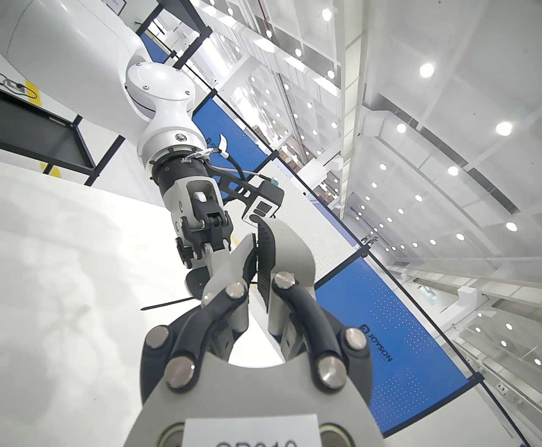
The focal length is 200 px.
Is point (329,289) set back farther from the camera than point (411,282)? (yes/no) no
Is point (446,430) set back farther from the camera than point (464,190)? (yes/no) no
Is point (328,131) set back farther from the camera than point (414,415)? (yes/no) yes
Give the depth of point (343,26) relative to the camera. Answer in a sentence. It's about 3.1 m away.
